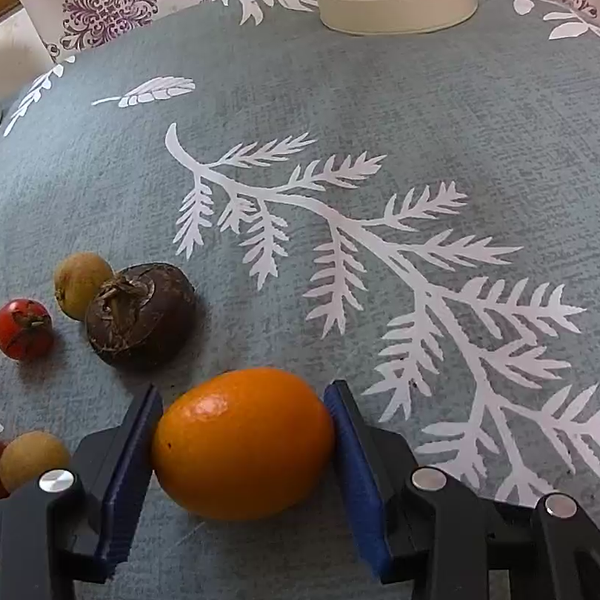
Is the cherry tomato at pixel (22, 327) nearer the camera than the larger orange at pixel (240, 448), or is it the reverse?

the larger orange

